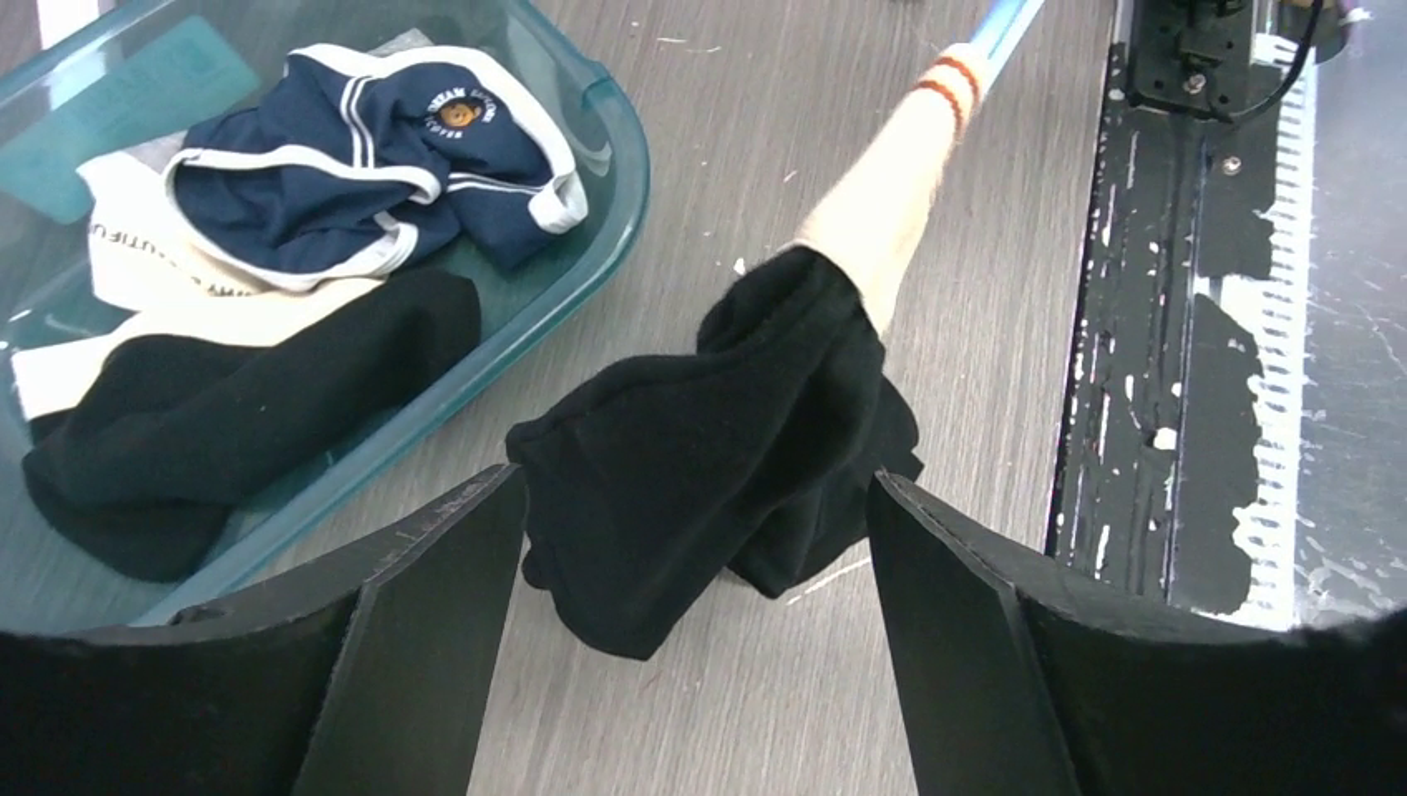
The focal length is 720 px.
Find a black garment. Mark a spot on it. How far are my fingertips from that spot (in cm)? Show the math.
Where the fingertips would meet: at (691, 488), depth ≈ 14.9 cm
Black garment: at (203, 415), depth ≈ 28.7 cm
Ahead = object depth − fingertip depth = 28.7 − 14.9 = 13.8 cm
Right of the fingertips ≈ -20.0 cm
Down from the fingertips ≈ -1.3 cm
Straight-line distance = √(ahead² + right² + down²) = √(13.8² + (-20.0)² + (-1.3)²) = 24.3 cm
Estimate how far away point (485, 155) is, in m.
0.37
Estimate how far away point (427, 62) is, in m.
0.36
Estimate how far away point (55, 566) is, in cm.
33.5
